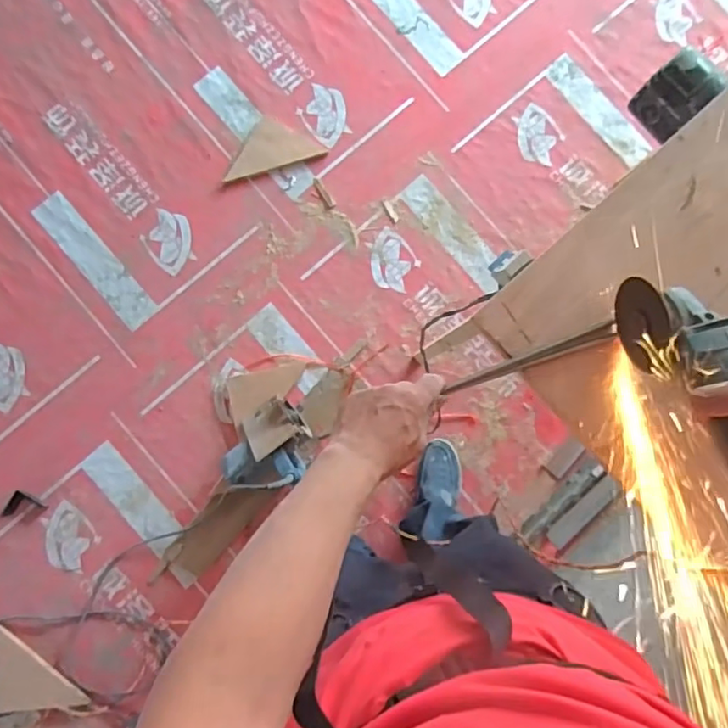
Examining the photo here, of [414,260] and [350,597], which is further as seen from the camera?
[414,260]

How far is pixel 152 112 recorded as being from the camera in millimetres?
1414

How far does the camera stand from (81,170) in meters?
1.402

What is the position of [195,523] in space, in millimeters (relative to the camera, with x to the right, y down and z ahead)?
(-402, 380, 1412)

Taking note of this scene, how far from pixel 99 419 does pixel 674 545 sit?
1240mm

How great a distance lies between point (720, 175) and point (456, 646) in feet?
1.873

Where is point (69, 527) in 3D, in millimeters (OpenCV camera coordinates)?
(-697, 386, 1400)

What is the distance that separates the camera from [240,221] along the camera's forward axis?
144.0cm

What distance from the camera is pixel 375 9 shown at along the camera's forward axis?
4.797 feet

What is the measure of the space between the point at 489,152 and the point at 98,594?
1428 mm

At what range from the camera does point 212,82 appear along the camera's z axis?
1427mm

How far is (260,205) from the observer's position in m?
1.440

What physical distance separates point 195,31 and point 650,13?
113.9cm

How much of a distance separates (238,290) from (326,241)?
0.244 m

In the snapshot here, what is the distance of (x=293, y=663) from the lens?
1.180 ft

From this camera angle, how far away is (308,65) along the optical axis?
56.33 inches

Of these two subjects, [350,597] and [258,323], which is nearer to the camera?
[350,597]

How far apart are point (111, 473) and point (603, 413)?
116.1 centimetres

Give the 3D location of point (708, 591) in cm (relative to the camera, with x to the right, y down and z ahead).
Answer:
(33.1, 21.9, 57.0)

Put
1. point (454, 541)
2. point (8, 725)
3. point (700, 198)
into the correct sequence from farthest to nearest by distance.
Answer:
point (8, 725) → point (454, 541) → point (700, 198)

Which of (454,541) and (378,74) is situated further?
(378,74)

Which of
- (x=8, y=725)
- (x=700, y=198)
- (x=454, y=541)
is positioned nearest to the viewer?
(x=700, y=198)

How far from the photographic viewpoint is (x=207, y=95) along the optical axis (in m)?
1.428
